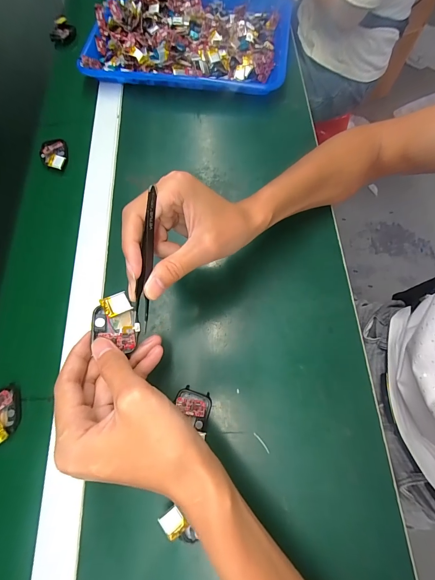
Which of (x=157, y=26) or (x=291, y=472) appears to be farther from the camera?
(x=157, y=26)

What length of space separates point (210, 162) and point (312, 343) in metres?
0.28

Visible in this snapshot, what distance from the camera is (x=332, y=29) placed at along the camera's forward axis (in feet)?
2.17

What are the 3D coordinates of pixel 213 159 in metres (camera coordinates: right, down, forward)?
(-0.006, -0.191, 0.413)

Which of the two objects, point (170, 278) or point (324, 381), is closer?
point (170, 278)

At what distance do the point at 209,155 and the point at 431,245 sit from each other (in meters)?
1.10

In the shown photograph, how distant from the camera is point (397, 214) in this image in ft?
3.83

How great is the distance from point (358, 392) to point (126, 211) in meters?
0.29

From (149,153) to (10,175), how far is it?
166.1 centimetres

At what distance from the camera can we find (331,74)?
714 millimetres

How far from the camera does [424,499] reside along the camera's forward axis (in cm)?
43.6

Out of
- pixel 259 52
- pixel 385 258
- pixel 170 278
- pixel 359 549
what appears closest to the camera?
pixel 170 278

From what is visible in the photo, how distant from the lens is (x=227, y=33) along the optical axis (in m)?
0.47

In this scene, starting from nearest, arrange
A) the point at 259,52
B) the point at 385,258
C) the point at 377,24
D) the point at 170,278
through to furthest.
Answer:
the point at 170,278 < the point at 259,52 < the point at 377,24 < the point at 385,258

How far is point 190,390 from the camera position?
0.31 m

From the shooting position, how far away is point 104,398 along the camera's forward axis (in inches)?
9.06

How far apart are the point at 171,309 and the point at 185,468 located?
18.2 cm

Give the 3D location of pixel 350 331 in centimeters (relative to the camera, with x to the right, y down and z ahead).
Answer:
(14.9, 4.7, 33.1)

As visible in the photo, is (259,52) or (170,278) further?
(259,52)

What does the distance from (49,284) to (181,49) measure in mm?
439

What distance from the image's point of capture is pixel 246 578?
0.592ft

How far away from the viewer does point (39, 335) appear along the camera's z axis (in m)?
0.46

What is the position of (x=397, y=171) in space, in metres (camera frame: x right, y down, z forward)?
(0.221, -0.146, 0.355)
